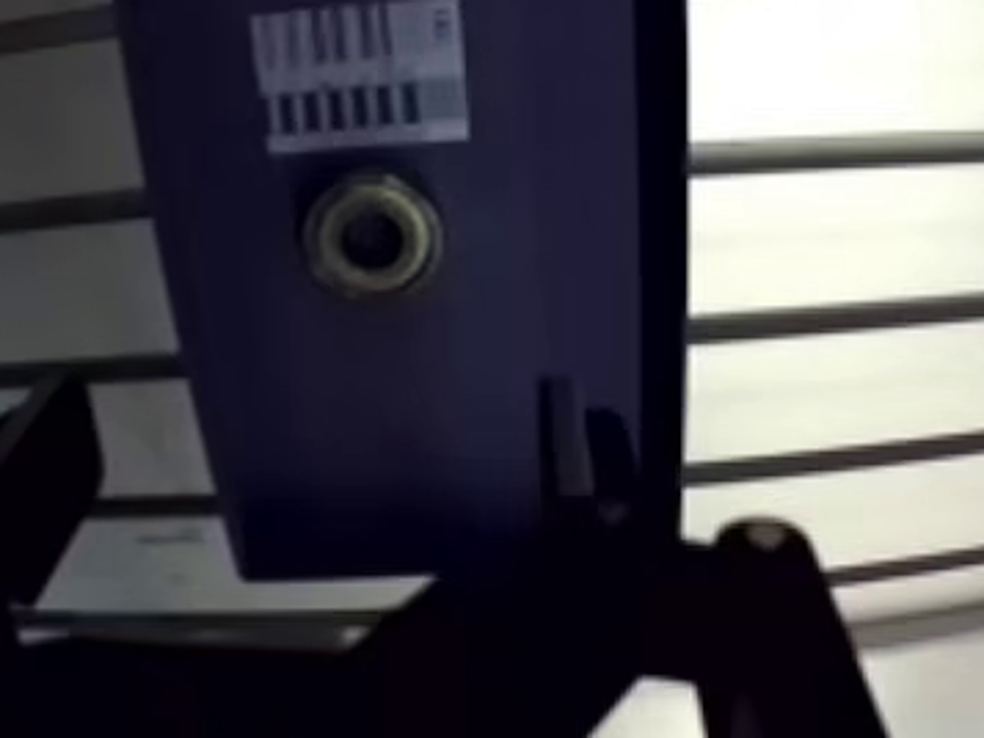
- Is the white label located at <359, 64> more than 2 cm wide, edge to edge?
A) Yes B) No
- A
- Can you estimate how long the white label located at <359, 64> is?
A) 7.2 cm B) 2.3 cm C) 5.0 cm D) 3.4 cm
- C
